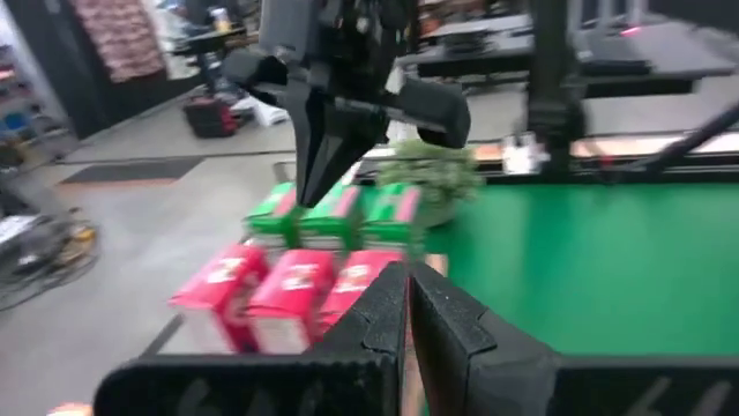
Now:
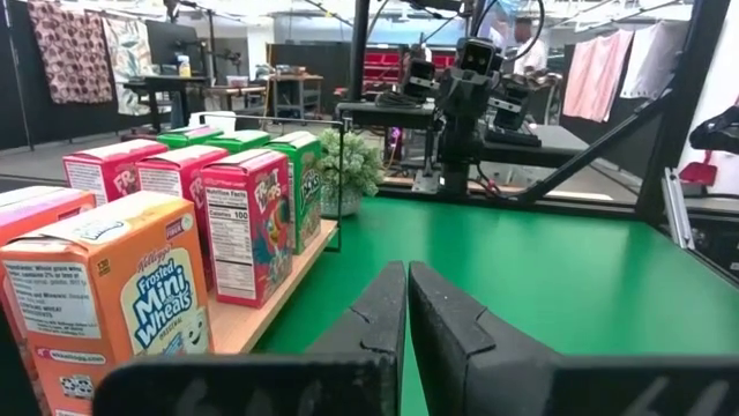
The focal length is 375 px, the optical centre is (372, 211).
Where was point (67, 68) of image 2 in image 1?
[117, 45]
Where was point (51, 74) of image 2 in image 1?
[105, 55]
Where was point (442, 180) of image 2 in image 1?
[546, 157]
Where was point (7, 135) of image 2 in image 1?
[89, 122]
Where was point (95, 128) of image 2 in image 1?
[156, 99]
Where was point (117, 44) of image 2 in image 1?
[153, 8]
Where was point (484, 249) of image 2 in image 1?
[615, 258]
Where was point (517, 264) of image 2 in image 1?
[664, 282]
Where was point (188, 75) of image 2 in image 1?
[226, 29]
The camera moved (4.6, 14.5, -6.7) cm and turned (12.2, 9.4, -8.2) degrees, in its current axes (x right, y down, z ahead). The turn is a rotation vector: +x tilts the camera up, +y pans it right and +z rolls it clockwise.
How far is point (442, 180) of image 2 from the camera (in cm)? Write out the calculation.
In image 1: (546, 157)
Lens distortion: small
Without the rotation = (546, 157) rotated by (-12.2, -9.4, 8.2) degrees = (476, 258)
Parallax in y = 258 − 180 = 78 px
Pixels from centre = 258 − 211 = 47 px
Depth = (focal length × move down − pixels from centre × move ahead) ÷ parallax = (375 × 14.5 − 47 × (-6.7)) ÷ 78 = (5437.5 − (-314.9)) ÷ 78 = 5752.4 ÷ 78 = 73.7 cm
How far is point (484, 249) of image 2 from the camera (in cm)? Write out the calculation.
In image 1: (615, 258)
Lens distortion: small
Without the rotation = (615, 258) rotated by (-12.2, -9.4, 8.2) degrees = (532, 364)
Parallax in y = 364 − 249 = 115 px
Pixels from centre = 364 − 211 = 153 px
Depth = (focal length × move down − pixels from centre × move ahead) ÷ parallax = (375 × 14.5 − 153 × (-6.7)) ÷ 115 = (5437.5 − (-1025.1)) ÷ 115 = 6462.6 ÷ 115 = 56.2 cm
